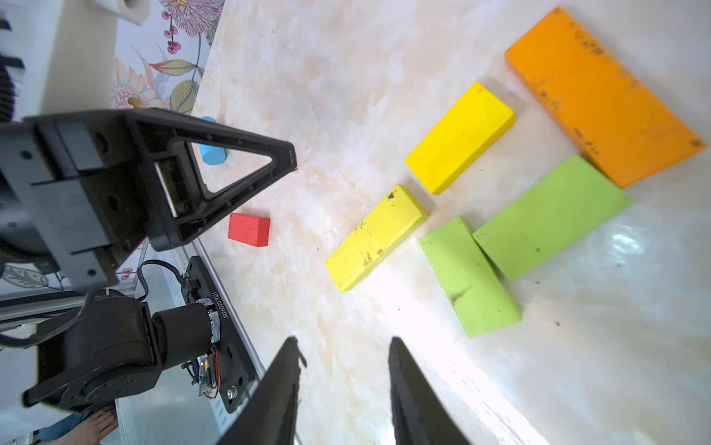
At its longest, the dull yellow block near column 398, row 214 measures roughly 0.09 m.
The physical width of the short green block near column 487, row 309 comes out to 0.03 m.
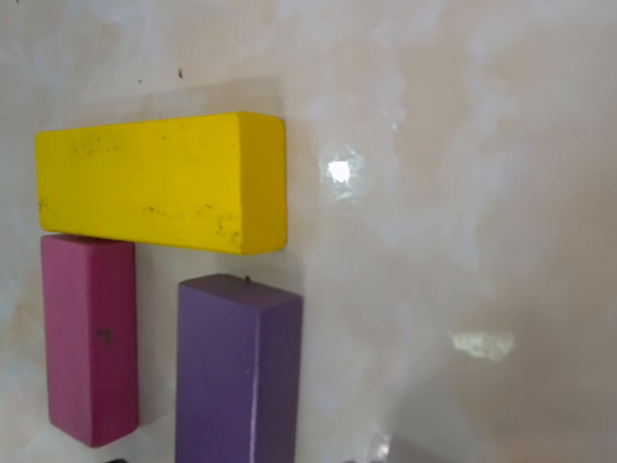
At its longest, the pink block near column 88, row 268 measures roughly 0.06 m.
The physical width of the pink block near column 88, row 268 comes out to 0.03 m.
